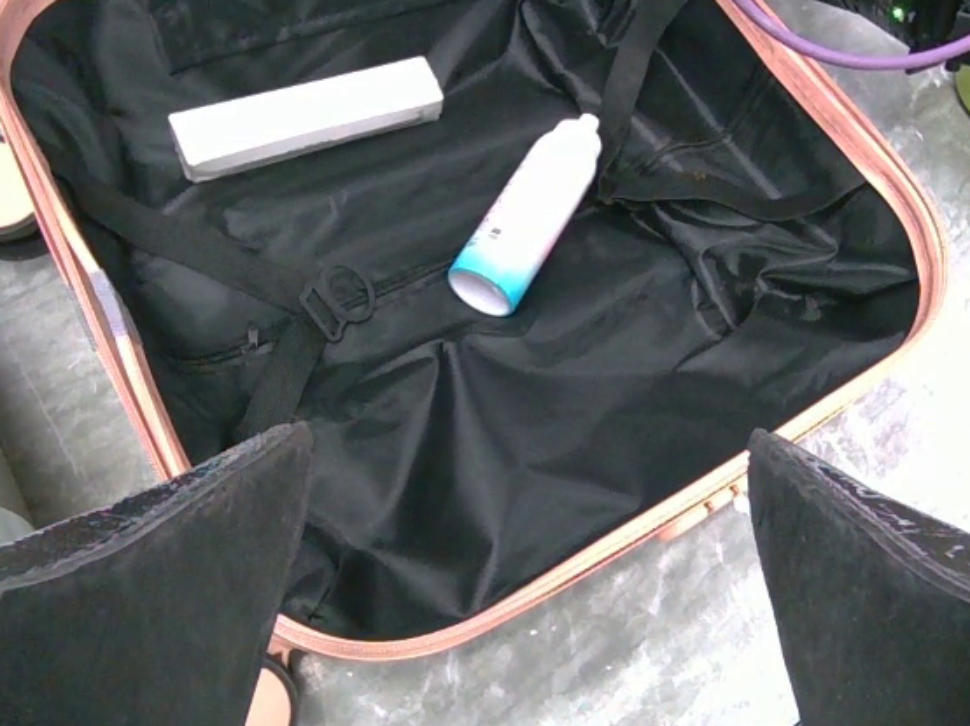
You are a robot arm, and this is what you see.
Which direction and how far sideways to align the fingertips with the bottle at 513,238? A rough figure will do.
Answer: 2 centimeters left
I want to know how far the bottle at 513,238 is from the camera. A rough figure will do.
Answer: roughly 44 centimeters
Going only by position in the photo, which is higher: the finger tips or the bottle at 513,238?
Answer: the bottle at 513,238
